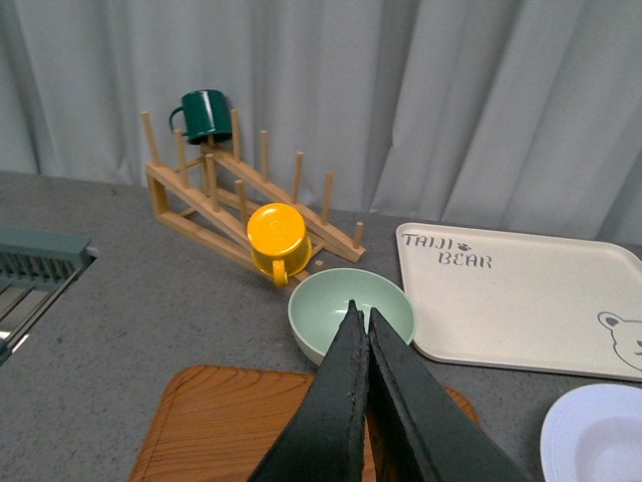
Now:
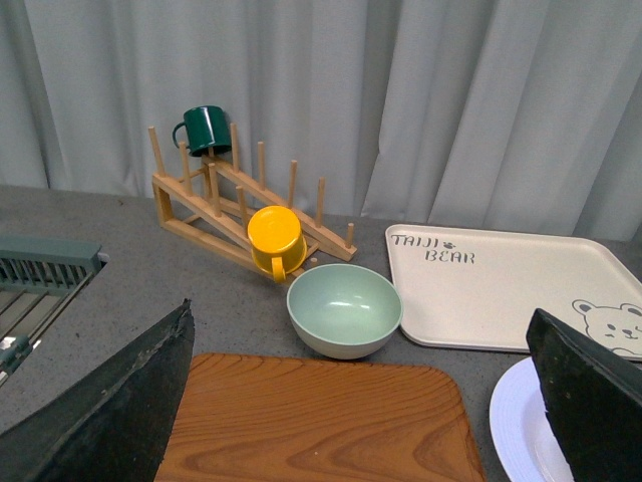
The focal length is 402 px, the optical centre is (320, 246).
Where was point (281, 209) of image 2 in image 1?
[284, 207]
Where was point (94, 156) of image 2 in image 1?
[86, 141]
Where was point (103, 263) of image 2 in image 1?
[93, 258]
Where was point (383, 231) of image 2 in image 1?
[394, 229]
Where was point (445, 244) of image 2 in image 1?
[460, 246]
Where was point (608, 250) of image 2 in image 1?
[636, 257]
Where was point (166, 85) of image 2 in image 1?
[162, 67]
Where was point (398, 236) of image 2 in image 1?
[410, 235]
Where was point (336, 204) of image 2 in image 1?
[344, 199]
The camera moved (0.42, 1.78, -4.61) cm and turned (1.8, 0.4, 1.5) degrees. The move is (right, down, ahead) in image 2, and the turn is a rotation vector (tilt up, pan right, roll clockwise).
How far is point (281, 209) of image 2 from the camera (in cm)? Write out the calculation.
In image 1: (284, 207)
Lens distortion: small
Without the rotation = (284, 207) rotated by (-1.8, -0.4, -1.5) degrees = (280, 221)
Shift in y = 221 − 209 = 12 px
Pixels from centre = 221 − 246 = -25 px
Depth = (focal length × move down − pixels from centre × move ahead) ÷ shift = (402 × 1.78 − (-25) × (-4.61)) ÷ 12 = (715.56 − 115.25) ÷ 12 = 600.31 ÷ 12 = 50.0 cm
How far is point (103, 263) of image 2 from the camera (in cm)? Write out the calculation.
In image 1: (93, 258)
Lens distortion: small
Without the rotation = (93, 258) rotated by (-1.8, -0.4, -1.5) degrees = (89, 277)
Shift in x = 89 − 103 = -14 px
Pixels from centre = 89 − 320 = -231 px
Depth = (focal length × move right − pixels from centre × move ahead) ÷ shift = (402 × 0.42 − (-231) × (-4.61)) ÷ (-14) = (168.84 − 1064.91) ÷ (-14) = -896.07 ÷ (-14) = 64.0 cm
